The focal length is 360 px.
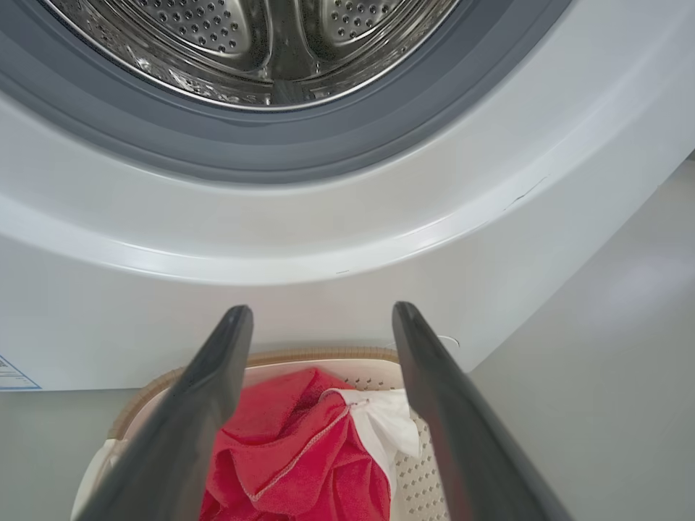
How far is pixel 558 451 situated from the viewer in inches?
18.70

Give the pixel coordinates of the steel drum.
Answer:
[260, 43]

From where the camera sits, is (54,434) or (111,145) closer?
(111,145)

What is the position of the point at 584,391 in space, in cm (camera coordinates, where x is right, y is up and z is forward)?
(38.4, -21.2, 56.1)

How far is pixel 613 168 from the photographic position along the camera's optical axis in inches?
8.61

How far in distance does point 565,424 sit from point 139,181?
61.3 centimetres

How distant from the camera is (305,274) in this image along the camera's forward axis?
0.895 feet

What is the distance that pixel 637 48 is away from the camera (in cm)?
18.9

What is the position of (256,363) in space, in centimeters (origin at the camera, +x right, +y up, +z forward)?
(-8.1, -9.3, 30.8)

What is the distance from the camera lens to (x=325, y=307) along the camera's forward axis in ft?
1.000

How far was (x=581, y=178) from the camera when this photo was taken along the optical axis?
0.225m

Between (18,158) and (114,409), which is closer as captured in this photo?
(18,158)

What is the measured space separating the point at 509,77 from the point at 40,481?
51.6 centimetres

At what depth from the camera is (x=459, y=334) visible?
33.9 centimetres

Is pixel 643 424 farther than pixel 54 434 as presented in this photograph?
Yes

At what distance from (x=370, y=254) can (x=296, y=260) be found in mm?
57

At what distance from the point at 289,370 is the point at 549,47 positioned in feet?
0.983

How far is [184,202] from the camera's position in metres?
0.231
